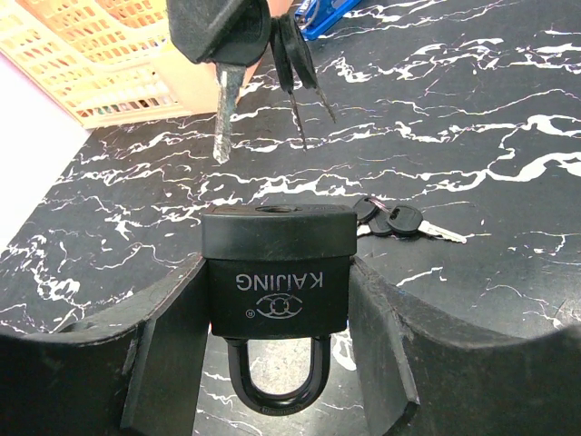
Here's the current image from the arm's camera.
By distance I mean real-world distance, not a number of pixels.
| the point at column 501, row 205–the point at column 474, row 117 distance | 9 cm |
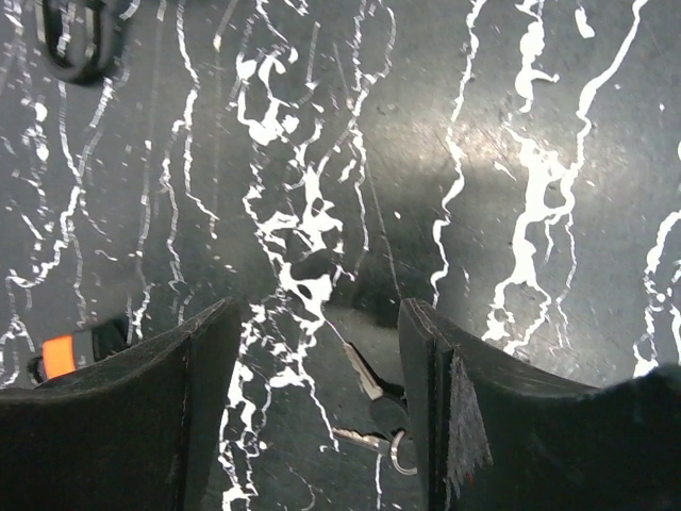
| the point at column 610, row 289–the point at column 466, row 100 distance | 10 cm |
